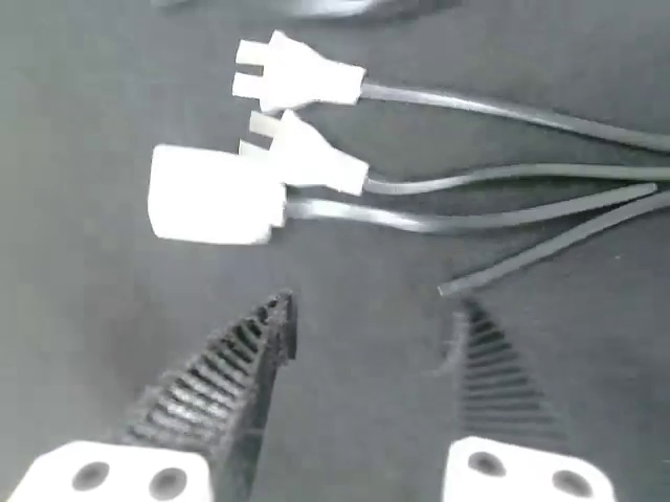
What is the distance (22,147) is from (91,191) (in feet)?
0.19

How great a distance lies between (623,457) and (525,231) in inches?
3.18

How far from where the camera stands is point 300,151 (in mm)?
193

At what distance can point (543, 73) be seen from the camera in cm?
15.9

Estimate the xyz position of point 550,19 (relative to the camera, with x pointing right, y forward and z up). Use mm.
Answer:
(73, 158, 74)

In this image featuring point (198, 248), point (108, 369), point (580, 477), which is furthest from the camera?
point (108, 369)

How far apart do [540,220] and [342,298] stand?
7.9 centimetres

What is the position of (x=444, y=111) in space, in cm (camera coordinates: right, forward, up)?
(4.2, 17.3, 4.8)

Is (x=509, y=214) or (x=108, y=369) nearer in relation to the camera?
(x=509, y=214)

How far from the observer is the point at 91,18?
0.24 metres

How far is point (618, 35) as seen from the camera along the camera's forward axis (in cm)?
15.0

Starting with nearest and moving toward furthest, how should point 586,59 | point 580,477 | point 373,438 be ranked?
point 580,477 → point 586,59 → point 373,438

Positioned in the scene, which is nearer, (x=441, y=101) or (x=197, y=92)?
(x=441, y=101)

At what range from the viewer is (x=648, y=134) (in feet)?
0.49

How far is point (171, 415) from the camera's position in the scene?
0.09 metres

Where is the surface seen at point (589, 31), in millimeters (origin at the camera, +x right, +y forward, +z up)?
(84, 153, 68)

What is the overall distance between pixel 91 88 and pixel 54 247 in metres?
0.09

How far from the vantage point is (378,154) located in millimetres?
184

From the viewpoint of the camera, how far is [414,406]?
18.4cm

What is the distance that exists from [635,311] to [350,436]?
0.377ft

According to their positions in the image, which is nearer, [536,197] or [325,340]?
[536,197]

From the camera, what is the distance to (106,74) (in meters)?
0.23
